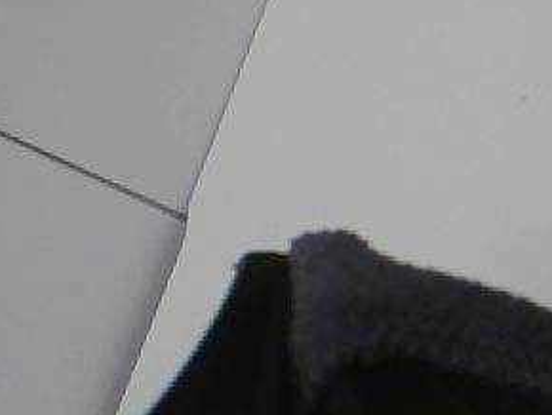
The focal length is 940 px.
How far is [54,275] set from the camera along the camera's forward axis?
3.649 feet

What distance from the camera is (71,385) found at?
1.131m

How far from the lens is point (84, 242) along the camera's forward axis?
1.132m

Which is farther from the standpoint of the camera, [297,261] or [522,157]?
[522,157]

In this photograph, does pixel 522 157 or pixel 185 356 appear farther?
pixel 185 356

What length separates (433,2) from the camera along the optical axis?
94.5 centimetres

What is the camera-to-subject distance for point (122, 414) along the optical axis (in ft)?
3.753

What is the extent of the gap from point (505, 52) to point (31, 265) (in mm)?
589

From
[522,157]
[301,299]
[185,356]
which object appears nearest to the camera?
[301,299]

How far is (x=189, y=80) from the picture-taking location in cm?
119.8

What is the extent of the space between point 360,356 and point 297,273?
2.0 cm

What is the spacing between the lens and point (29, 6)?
3.511 ft

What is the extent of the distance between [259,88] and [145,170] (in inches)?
6.88

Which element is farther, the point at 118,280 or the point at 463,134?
the point at 118,280

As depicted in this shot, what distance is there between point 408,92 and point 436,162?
103mm

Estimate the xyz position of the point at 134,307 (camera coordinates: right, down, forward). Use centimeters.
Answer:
(-17.1, 11.9, 117.2)

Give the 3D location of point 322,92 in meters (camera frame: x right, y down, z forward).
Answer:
(0.053, -0.129, 1.052)

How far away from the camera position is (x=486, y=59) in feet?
2.776

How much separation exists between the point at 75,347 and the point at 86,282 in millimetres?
73

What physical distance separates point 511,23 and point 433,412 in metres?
0.801

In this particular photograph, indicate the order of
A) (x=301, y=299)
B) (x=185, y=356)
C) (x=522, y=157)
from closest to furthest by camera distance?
(x=301, y=299)
(x=522, y=157)
(x=185, y=356)

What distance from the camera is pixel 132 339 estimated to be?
46.14 inches

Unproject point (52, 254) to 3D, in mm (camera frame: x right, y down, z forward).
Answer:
(-258, 52, 1110)
